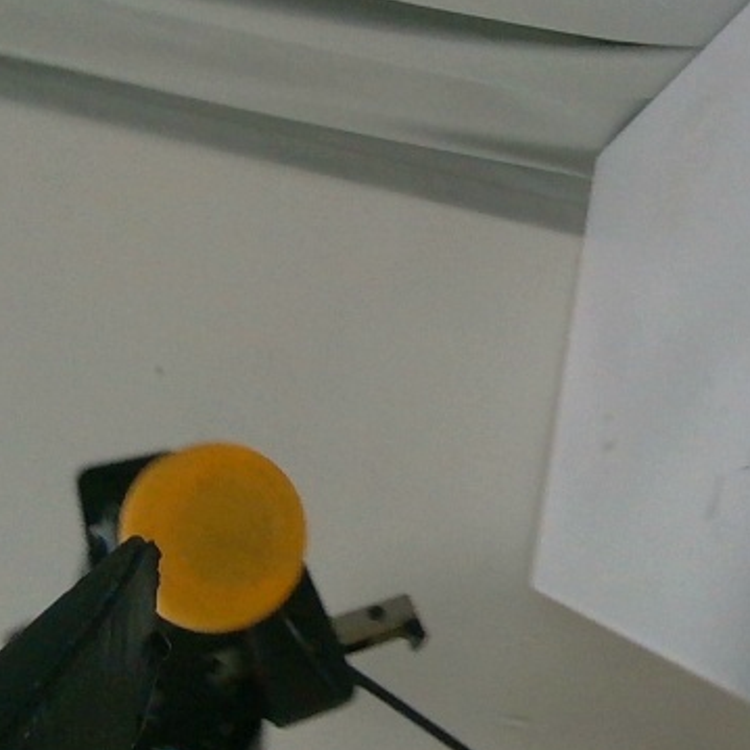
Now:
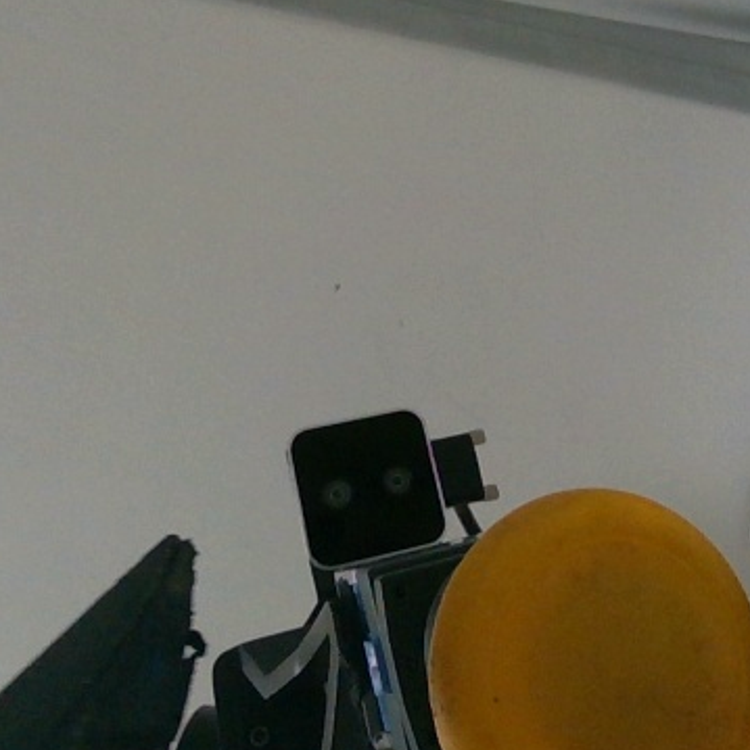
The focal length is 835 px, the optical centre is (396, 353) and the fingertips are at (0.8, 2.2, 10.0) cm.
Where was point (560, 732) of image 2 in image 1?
[187, 558]
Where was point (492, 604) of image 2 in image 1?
[153, 495]
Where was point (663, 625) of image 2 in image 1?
[245, 507]
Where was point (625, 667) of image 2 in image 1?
[222, 526]
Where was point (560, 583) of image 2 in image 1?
[190, 485]
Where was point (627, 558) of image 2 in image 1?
[228, 473]
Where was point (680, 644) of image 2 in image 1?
[255, 517]
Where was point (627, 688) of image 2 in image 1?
[223, 536]
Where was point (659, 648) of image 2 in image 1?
[242, 518]
